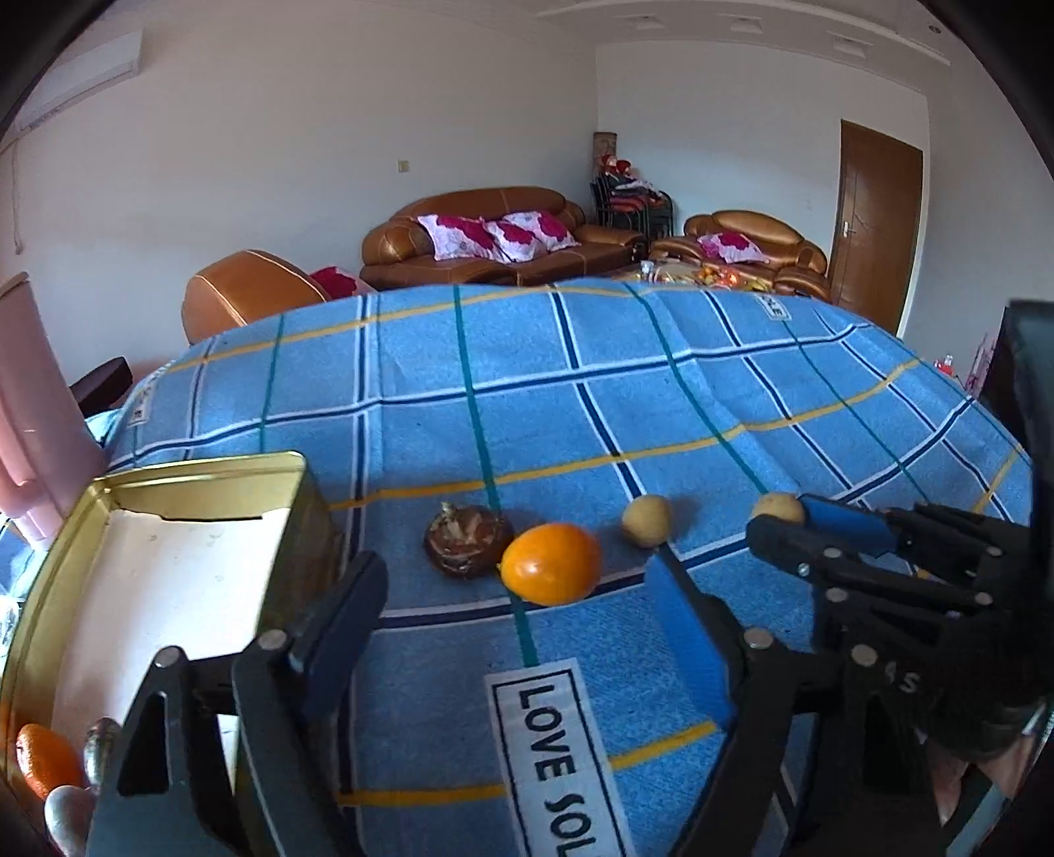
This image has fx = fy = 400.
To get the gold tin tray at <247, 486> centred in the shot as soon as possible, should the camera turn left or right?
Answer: left
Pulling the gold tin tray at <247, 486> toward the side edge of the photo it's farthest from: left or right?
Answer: right
